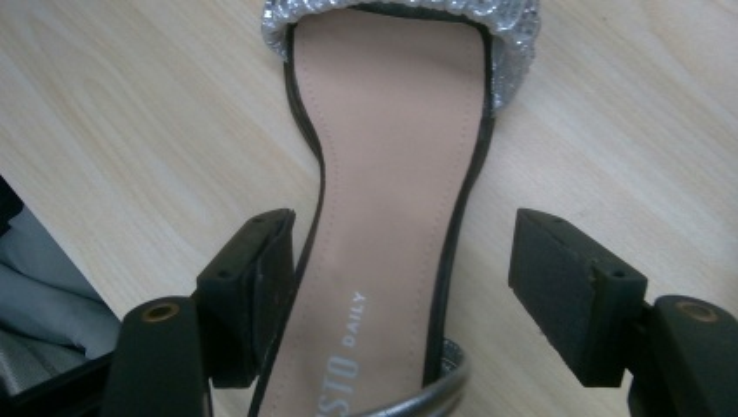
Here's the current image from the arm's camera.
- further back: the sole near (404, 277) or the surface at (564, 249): the sole near (404, 277)
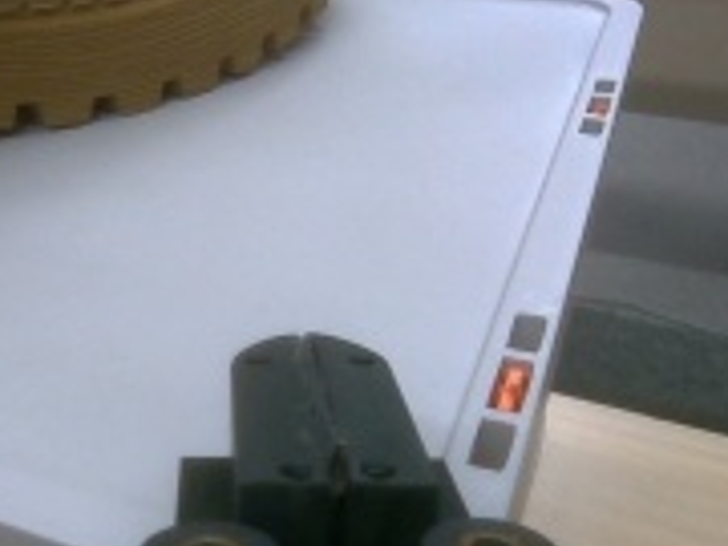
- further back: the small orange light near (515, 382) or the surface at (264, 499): the small orange light near (515, 382)
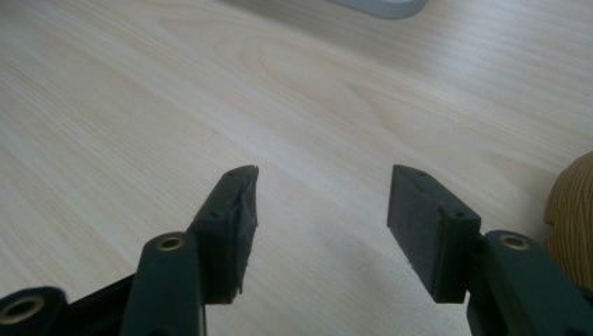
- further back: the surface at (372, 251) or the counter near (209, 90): the counter near (209, 90)
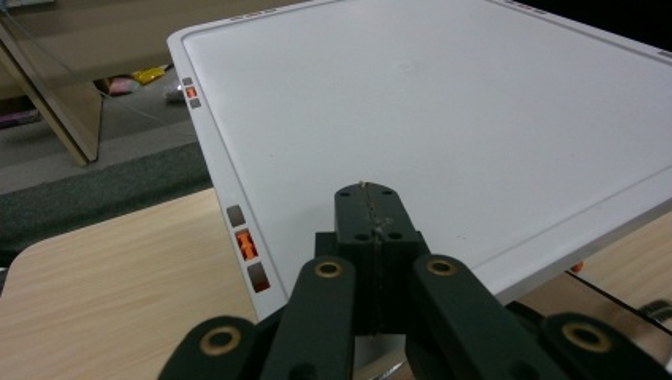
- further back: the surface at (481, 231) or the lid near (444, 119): the lid near (444, 119)
